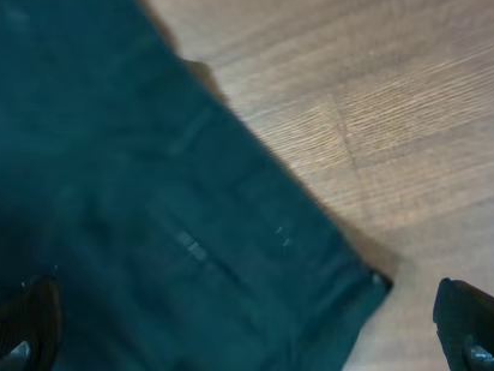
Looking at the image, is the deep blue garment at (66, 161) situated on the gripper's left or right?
Left

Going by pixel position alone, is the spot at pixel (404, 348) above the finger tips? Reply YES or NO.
NO

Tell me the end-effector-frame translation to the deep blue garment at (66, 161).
Left: 6.5 in; down: 2.9 in; forward: 9.0 in

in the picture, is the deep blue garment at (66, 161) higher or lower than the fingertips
Higher

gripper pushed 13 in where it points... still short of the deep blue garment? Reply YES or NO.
NO

